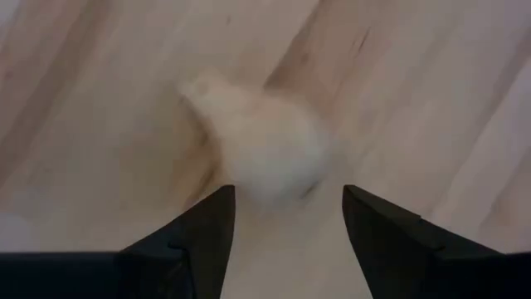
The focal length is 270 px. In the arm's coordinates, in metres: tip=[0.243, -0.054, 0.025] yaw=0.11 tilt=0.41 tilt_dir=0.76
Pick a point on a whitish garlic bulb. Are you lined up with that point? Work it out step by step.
Whitish garlic bulb: at (270, 154)
Spot straight below the gripper: (272, 186)
Gap right in the image ≈ -0.002 m
Gap up in the image ≈ 0.016 m
Image right, in the arm's axes = (cos(yaw), sin(yaw)) = (cos(0.11), sin(0.11)) = (0.994, 0.110)
Image up, in the arm's axes = (-sin(yaw), cos(yaw)) = (-0.110, 0.994)
Move = gap right * image right + gap up * image up = -0.002 * (0.994, 0.110) + 0.016 * (-0.110, 0.994) = (-0.004, 0.016) m
Goal = tip + move = (0.243, -0.054) + (-0.004, 0.016) = (0.239, -0.038) m
Length of the move = sqrt((-0.004)^2 + 0.016^2) = 0.016 m
Lined up (within 0.02 m)? 0.016 < 0.02, so yes
